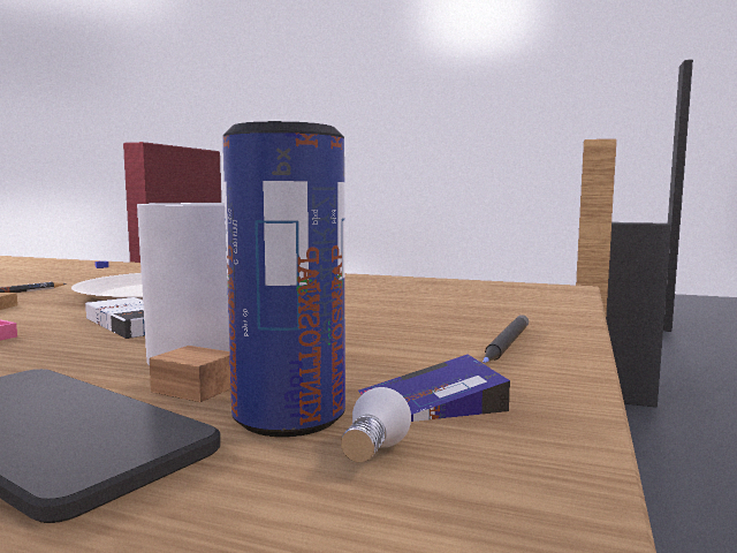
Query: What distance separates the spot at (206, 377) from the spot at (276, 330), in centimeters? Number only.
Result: 8
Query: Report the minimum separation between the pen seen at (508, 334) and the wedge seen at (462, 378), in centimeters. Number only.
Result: 2
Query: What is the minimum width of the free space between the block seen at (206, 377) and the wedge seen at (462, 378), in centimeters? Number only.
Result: 7
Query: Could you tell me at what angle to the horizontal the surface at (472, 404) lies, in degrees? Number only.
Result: 90
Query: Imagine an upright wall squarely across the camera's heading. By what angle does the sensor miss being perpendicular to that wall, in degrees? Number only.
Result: 82
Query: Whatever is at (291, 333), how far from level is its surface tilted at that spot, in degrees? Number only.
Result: 90
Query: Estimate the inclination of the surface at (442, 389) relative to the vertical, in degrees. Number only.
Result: 76
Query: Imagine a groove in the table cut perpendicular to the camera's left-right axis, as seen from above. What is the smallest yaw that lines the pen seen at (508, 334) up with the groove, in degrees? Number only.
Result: 25
